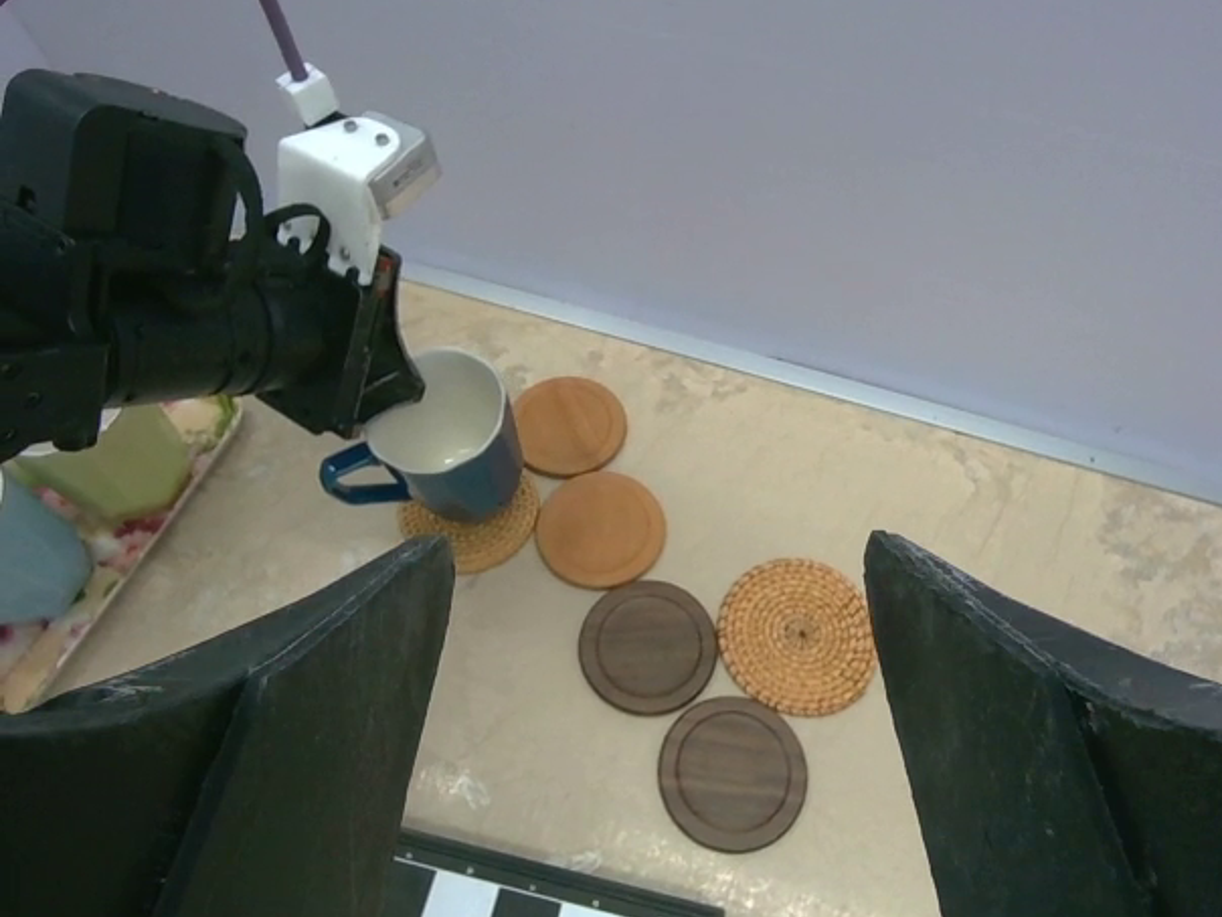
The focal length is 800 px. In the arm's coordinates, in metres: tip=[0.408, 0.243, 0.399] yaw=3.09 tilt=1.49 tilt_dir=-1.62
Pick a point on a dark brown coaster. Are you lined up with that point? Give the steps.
Dark brown coaster: at (735, 772)
Where the gripper would land if it went straight down: (650, 861)
Gap right in the picture ≈ 0.052 m
Gap up in the picture ≈ 0.049 m
Picture right, in the arm's axes = (cos(yaw), sin(yaw)) = (cos(3.09), sin(3.09)) = (-0.999, 0.052)
Picture up, in the arm's axes = (-sin(yaw), cos(yaw)) = (-0.052, -0.999)
Move = gap right · picture right + gap up · picture up = 0.052 · (-0.999, 0.052) + 0.049 · (-0.052, -0.999) = (-0.054, -0.046) m
Target = tip + move = (0.408, 0.243) + (-0.054, -0.046) = (0.354, 0.197) m
Length of the move = √((-0.054)² + (-0.046)²) = 0.071 m
Lined up (within 0.02 m)? 0.071 ≥ 0.02, so no
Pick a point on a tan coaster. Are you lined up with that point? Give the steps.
Tan coaster: at (798, 646)
Where the gripper would land if it went straight down: (650, 861)
Gap right in the picture ≈ 0.096 m
Gap up in the picture ≈ 0.128 m
Picture right, in the arm's axes = (cos(yaw), sin(yaw)) = (cos(3.09), sin(3.09)) = (-0.999, 0.052)
Picture up, in the arm's axes = (-sin(yaw), cos(yaw)) = (-0.052, -0.999)
Move = gap right · picture right + gap up · picture up = 0.096 · (-0.999, 0.052) + 0.128 · (-0.052, -0.999) = (-0.103, -0.123) m
Target = tip + move = (0.408, 0.243) + (-0.103, -0.123) = (0.305, 0.120) m
Length of the move = √((-0.103)² + (-0.123)²) = 0.160 m
Lined up (within 0.02 m)? 0.160 ≥ 0.02, so no
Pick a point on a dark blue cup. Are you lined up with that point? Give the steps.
Dark blue cup: at (448, 448)
Where the gripper would land if it went straight down: (650, 861)
Gap right in the picture ≈ -0.129 m
Gap up in the picture ≈ 0.218 m
Picture right, in the arm's axes = (cos(yaw), sin(yaw)) = (cos(3.09), sin(3.09)) = (-0.999, 0.052)
Picture up, in the arm's axes = (-sin(yaw), cos(yaw)) = (-0.052, -0.999)
Move = gap right · picture right + gap up · picture up = -0.129 · (-0.999, 0.052) + 0.218 · (-0.052, -0.999) = (0.118, -0.224) m
Target = tip + move = (0.408, 0.243) + (0.118, -0.224) = (0.526, 0.019) m
Length of the move = √(0.118² + (-0.224)²) = 0.253 m
Lined up (within 0.02 m)? 0.253 ≥ 0.02, so no
